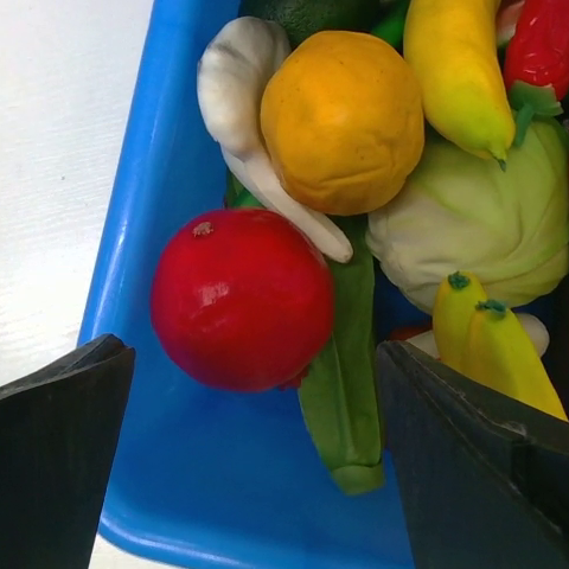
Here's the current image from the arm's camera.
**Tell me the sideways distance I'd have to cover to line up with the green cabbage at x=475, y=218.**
8.3 centimetres to the right

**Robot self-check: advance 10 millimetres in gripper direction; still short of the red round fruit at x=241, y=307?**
yes

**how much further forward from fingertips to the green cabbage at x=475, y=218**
6.0 centimetres

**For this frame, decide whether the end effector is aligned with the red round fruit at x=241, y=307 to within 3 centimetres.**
yes

